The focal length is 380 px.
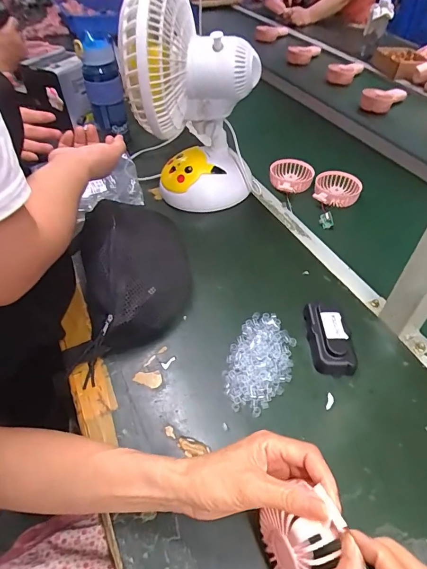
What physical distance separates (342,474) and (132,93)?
54.1 centimetres

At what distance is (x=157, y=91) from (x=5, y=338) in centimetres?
38.1

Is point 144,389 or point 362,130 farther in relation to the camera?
point 362,130

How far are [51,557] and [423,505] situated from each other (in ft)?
1.294

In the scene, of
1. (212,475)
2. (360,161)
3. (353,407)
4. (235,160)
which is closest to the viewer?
(212,475)

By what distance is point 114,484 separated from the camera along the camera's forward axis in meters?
0.327

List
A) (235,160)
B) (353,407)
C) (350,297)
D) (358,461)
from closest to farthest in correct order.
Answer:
(358,461) < (353,407) < (350,297) < (235,160)

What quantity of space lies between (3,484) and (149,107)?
0.482 meters

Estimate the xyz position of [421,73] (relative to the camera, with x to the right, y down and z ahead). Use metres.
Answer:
(0.645, -0.654, 1.167)

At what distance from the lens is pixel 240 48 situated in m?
0.541

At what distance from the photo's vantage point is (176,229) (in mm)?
603

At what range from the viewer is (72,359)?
478 mm

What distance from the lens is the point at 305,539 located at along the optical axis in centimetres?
27.1

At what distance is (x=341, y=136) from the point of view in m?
1.310

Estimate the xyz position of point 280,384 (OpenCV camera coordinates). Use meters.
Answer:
(0.080, 0.118, 0.447)

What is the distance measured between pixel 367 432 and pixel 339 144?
1.188 meters

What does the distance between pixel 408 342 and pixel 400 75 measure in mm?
1114

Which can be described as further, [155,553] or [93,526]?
[93,526]

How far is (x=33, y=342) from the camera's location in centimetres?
46.7

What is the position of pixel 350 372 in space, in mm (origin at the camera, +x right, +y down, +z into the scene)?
(166, 107, 458)

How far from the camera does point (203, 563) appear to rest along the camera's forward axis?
1.095 feet

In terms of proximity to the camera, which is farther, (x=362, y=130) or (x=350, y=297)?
(x=362, y=130)

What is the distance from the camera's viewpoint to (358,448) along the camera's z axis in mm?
403
